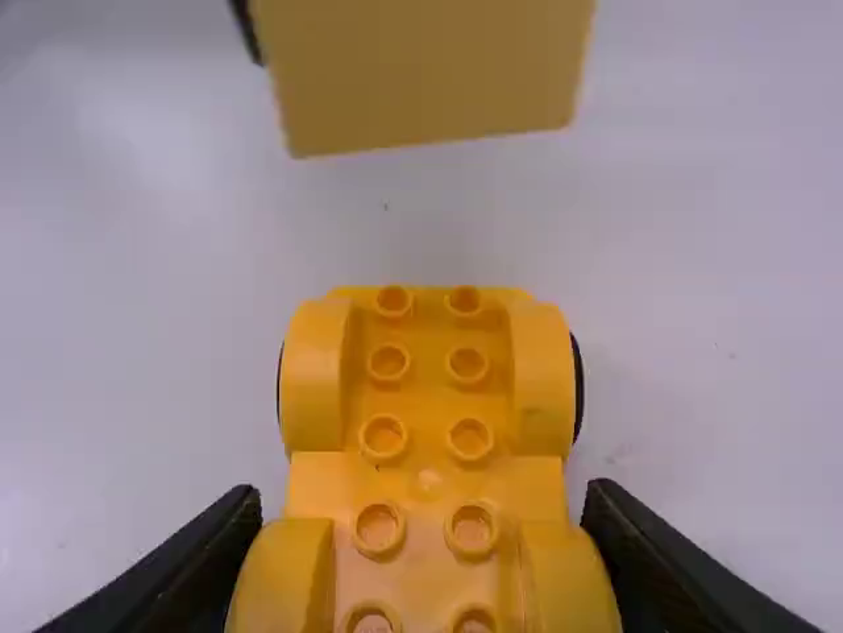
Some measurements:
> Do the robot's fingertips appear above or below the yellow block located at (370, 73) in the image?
below
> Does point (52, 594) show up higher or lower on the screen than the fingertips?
lower
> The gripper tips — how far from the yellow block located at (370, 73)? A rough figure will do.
3 inches
